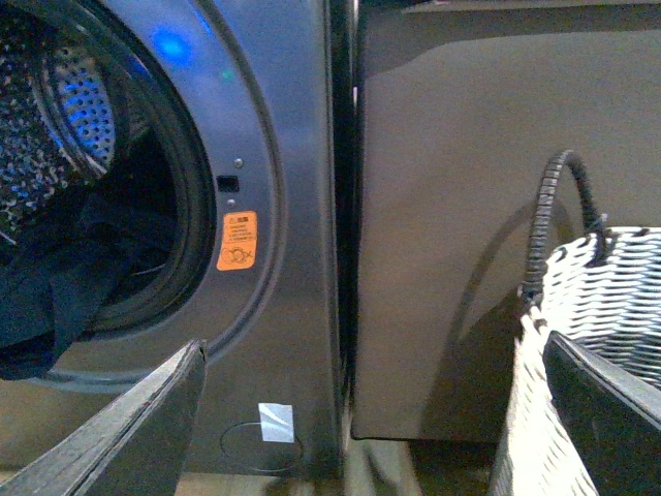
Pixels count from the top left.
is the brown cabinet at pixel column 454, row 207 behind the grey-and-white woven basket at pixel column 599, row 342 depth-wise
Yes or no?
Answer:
No
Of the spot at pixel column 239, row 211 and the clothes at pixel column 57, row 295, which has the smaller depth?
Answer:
spot at pixel column 239, row 211
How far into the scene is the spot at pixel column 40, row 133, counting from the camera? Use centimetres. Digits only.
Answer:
68.7
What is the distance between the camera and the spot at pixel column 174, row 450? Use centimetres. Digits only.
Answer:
8.4
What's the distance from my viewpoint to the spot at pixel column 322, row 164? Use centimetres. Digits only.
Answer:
31.5
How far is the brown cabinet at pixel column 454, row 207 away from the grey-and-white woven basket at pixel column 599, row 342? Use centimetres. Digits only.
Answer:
20.9
